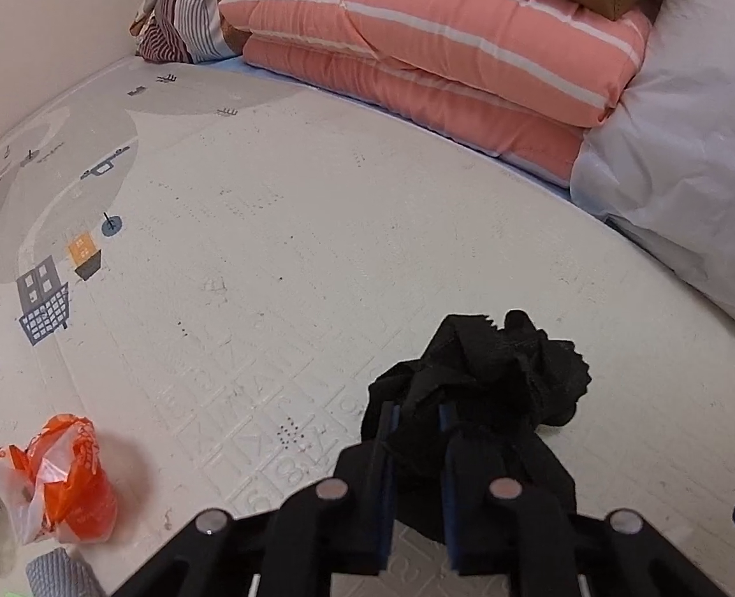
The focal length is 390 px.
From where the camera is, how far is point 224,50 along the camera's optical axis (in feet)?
2.041

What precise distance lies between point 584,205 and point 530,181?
54 millimetres

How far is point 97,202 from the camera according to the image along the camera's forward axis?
0.328 m

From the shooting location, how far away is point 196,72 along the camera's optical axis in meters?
0.581

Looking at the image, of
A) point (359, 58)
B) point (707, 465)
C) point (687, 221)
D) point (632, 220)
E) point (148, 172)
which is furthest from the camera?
point (359, 58)

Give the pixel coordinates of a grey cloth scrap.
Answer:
(59, 589)

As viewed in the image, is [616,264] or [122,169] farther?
[122,169]

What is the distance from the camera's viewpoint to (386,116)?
1.296 ft

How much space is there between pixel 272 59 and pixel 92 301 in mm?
453

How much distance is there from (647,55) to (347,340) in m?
0.316

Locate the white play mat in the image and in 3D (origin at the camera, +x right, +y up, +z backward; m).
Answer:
(264, 260), at (-0.073, 0.027, -0.271)

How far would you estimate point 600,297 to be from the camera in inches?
9.63

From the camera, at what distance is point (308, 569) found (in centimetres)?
5.5

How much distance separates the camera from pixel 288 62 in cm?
48.7

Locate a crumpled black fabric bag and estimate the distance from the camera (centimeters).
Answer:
(480,375), 12.8 centimeters

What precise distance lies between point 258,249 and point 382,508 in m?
0.233

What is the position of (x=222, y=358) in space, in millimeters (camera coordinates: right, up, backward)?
(-89, -35, -224)

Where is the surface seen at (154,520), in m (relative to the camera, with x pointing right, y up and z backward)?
(-0.120, -0.116, -0.164)

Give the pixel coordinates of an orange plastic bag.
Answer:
[66,484]

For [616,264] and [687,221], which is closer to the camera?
[687,221]

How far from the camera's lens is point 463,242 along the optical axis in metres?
0.278
